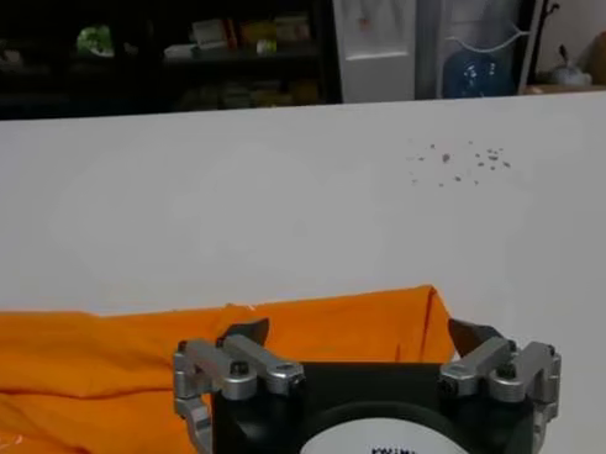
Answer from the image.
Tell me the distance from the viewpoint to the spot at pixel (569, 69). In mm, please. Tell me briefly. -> Close to 1623 mm.
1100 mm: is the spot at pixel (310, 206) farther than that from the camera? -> no
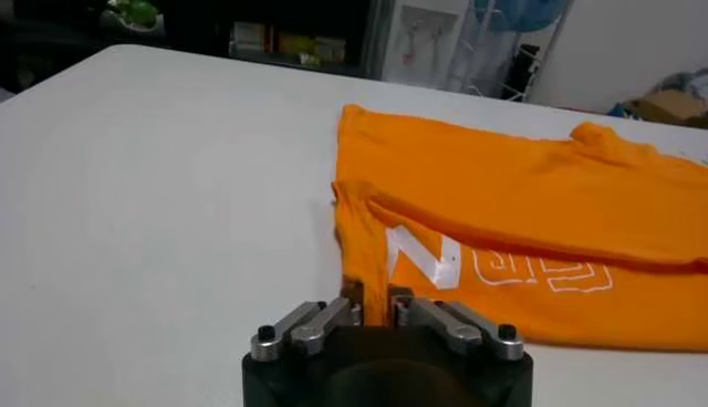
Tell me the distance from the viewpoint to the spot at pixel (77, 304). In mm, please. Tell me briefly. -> Close to 194 mm.
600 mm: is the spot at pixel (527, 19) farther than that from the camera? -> yes
